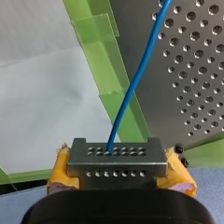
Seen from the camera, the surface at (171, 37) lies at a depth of 281 mm.
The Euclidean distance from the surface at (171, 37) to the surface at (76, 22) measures 96 mm.
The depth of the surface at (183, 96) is 325 mm.
